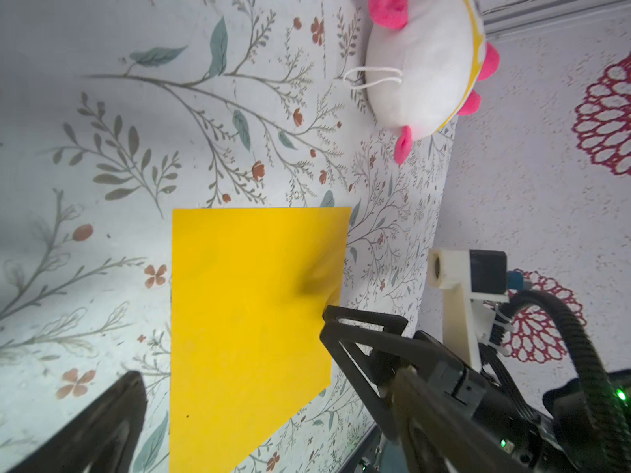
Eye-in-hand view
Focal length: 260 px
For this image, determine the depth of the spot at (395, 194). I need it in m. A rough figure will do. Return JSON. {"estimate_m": 0.39}
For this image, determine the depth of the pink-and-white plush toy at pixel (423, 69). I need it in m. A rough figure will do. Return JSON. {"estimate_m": 0.21}
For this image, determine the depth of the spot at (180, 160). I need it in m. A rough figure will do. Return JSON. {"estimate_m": 0.13}
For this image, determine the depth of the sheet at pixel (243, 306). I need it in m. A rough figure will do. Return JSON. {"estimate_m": 0.18}
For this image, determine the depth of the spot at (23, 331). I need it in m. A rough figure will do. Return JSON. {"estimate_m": 0.09}
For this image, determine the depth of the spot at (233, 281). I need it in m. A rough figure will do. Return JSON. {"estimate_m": 0.17}
